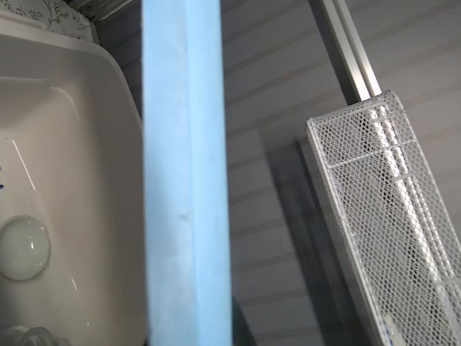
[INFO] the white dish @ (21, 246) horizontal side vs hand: Left.
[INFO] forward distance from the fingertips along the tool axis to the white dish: 18.7cm.
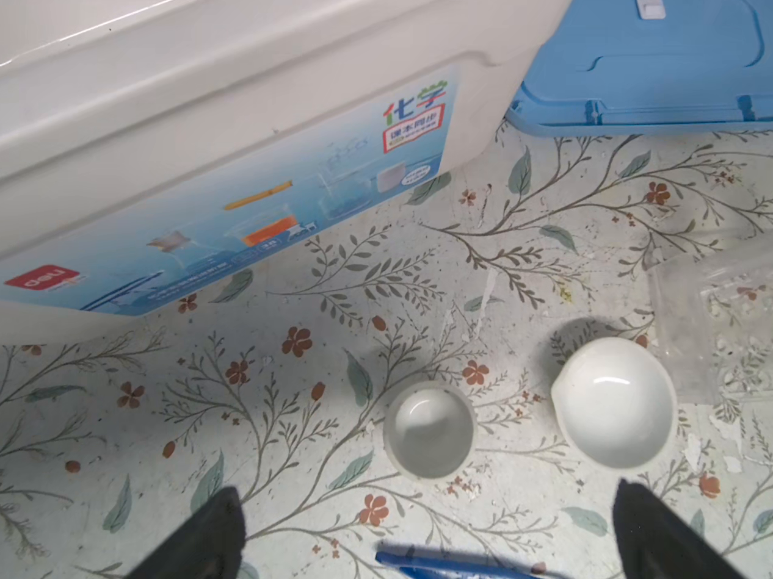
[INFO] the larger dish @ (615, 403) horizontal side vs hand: Right.
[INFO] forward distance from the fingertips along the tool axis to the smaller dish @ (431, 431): 10.3cm.
